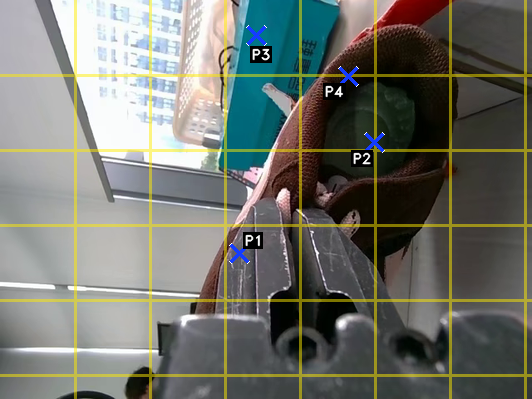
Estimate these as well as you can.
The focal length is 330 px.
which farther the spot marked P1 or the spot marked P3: The spot marked P3
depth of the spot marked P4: 10 cm
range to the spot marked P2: 11 cm
